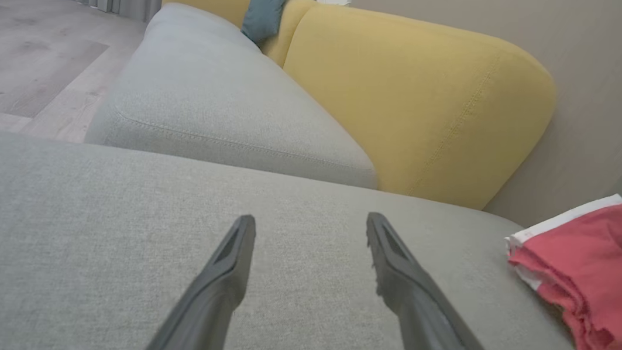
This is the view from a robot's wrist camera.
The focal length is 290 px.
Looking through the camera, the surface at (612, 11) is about 24.5 in away.
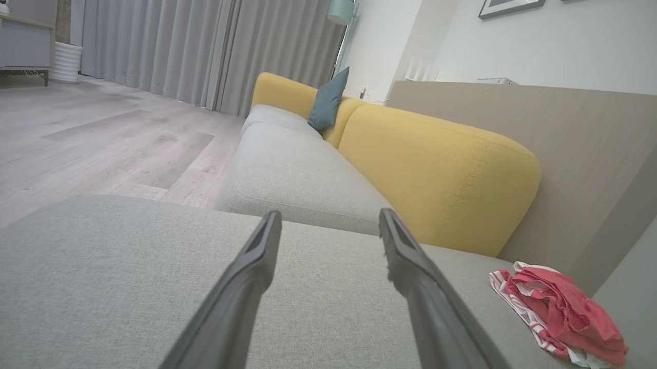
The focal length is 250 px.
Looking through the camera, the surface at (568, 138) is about 28.9 in away.
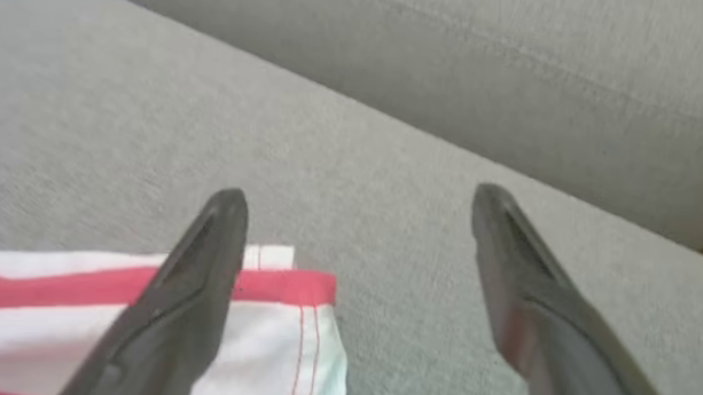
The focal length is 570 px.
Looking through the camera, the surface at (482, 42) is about 13.9 in away.
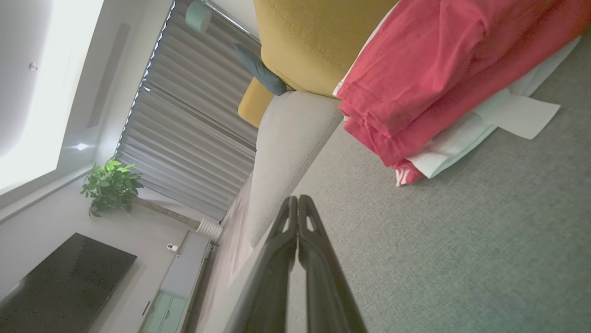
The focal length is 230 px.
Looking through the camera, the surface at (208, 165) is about 151.8 in away.
